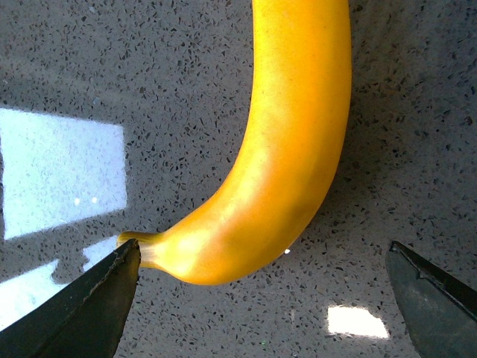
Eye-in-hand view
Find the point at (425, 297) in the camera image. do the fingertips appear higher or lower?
The fingertips are higher in the camera image.
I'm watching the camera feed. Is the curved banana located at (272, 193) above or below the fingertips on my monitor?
In the image, the curved banana located at (272, 193) is above the fingertips.
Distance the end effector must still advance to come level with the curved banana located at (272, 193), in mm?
14 millimeters ahead.
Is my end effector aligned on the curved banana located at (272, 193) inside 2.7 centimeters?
yes
